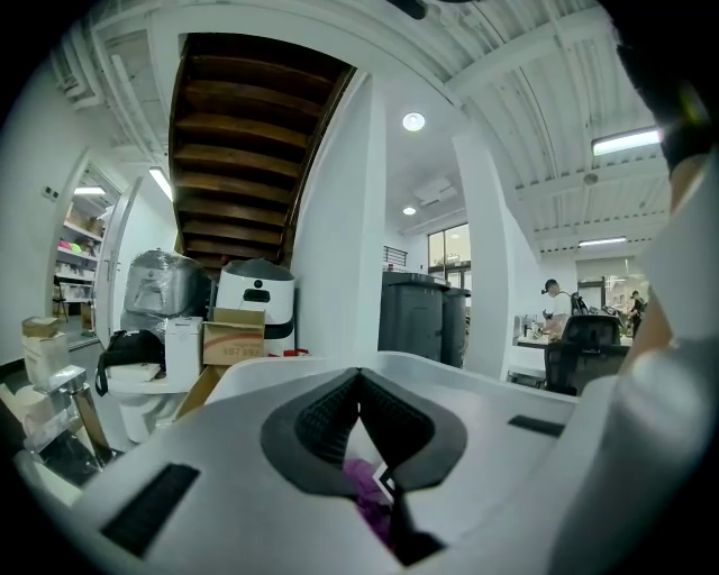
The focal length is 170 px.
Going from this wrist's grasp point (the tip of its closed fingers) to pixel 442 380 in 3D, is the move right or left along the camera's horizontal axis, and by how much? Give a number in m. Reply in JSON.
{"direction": "right", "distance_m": 0.111}

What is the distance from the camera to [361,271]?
0.562 m

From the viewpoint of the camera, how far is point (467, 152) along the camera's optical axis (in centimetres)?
100.7

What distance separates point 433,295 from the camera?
94.3cm

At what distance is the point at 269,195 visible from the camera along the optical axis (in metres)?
1.420

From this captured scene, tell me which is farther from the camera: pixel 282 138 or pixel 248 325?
pixel 282 138

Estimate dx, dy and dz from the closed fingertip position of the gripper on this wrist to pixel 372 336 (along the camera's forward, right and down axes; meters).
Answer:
(0.462, 0.041, 0.122)

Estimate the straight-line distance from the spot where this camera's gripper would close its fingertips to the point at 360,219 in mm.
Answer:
572

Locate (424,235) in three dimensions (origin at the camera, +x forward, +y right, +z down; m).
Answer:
(7.856, 3.235, -2.497)

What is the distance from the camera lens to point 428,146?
3.770 m

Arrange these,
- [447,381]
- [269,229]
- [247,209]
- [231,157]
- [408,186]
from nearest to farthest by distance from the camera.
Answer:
[447,381]
[231,157]
[247,209]
[269,229]
[408,186]

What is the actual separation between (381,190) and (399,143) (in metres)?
4.867

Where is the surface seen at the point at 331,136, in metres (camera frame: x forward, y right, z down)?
(1.271, -0.245, -1.398)

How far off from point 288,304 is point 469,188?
1572 millimetres

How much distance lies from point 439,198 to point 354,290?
6800mm

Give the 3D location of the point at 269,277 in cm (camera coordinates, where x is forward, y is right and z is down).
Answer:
(102.9, -58.0, -5.2)

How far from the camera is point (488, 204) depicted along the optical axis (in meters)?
0.909

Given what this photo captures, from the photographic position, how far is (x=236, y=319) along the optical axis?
832 mm

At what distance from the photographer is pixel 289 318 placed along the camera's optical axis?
3.691 feet

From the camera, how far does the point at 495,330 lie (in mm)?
829

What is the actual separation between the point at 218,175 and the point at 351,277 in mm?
1712

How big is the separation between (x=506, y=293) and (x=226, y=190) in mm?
2308

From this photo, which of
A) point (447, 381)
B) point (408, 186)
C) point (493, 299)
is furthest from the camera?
point (408, 186)

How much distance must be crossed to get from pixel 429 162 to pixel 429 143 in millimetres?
730

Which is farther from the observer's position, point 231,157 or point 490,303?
point 231,157

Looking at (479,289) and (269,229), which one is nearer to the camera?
(479,289)

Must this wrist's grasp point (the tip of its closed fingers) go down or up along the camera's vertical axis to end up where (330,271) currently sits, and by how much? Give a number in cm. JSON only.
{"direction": "up", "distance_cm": 12.4}
